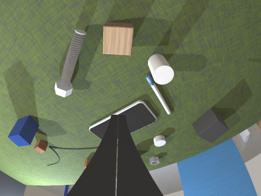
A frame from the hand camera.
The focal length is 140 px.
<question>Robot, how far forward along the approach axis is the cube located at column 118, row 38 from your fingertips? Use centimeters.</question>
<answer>approx. 10.1 centimeters</answer>
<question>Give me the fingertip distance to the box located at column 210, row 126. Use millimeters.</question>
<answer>approx. 286 millimeters</answer>
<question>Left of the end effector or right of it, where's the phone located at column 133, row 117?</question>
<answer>right</answer>
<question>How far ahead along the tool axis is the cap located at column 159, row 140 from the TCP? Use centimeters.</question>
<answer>approx. 13.2 centimeters</answer>
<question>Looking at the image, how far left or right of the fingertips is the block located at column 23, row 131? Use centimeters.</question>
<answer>24.2 centimeters to the left</answer>
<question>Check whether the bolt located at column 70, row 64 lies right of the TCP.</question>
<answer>no</answer>
